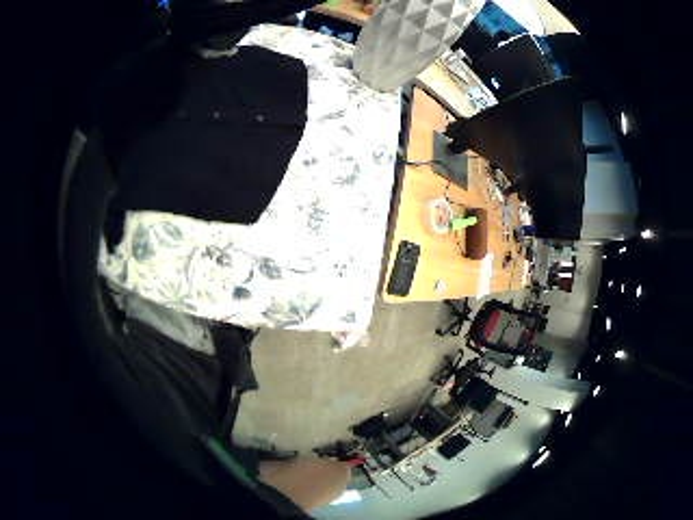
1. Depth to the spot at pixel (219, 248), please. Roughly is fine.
26 centimetres
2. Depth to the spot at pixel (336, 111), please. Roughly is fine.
33 centimetres
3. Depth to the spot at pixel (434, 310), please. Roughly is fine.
175 centimetres
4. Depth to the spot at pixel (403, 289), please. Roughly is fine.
47 centimetres
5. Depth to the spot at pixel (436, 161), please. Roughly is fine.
53 centimetres
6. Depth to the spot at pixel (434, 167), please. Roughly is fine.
53 centimetres
